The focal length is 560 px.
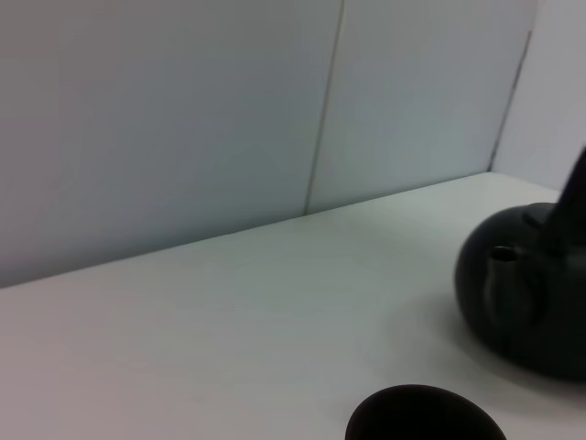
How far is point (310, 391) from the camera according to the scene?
30.0cm

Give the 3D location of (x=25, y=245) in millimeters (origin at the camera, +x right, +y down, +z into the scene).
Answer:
(-173, 15, 373)

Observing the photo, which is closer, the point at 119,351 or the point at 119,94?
the point at 119,351

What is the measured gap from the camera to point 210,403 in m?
0.282

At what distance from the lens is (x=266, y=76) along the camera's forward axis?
44.6 cm

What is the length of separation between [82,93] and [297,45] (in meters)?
0.179

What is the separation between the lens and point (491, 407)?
12.25 inches

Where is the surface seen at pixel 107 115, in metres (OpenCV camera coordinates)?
(-0.118, -0.070, 0.371)

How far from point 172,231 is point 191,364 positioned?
0.156 metres

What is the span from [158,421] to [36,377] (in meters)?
0.071

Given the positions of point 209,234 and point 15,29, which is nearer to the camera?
point 15,29

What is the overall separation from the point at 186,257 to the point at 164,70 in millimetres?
139

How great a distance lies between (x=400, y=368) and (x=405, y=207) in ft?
0.999

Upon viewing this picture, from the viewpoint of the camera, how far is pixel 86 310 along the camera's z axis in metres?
0.350

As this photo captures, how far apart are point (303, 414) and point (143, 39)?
9.94 inches

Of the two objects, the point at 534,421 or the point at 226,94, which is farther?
the point at 226,94

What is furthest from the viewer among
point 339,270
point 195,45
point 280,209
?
point 280,209

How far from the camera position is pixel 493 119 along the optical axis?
74.0 centimetres

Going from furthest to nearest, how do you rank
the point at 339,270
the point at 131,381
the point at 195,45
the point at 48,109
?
the point at 339,270 > the point at 195,45 > the point at 48,109 > the point at 131,381

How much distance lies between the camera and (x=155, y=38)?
14.57 inches

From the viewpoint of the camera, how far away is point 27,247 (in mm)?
374

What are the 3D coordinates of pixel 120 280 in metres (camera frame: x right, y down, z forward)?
(-0.115, 0.041, 0.387)

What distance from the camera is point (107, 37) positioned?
1.147ft
